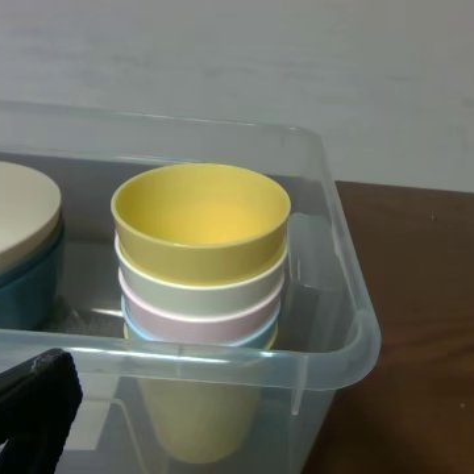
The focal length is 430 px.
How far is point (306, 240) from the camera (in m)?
0.301
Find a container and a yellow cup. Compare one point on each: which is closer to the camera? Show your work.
Container: pixel (90, 146), depth: about 37.1 cm
Yellow cup: pixel (198, 212), depth: about 21.4 cm
Depths: 21.4 < 37.1
Closer to the camera: yellow cup
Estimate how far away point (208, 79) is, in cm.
54.6
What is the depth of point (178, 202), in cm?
20.9
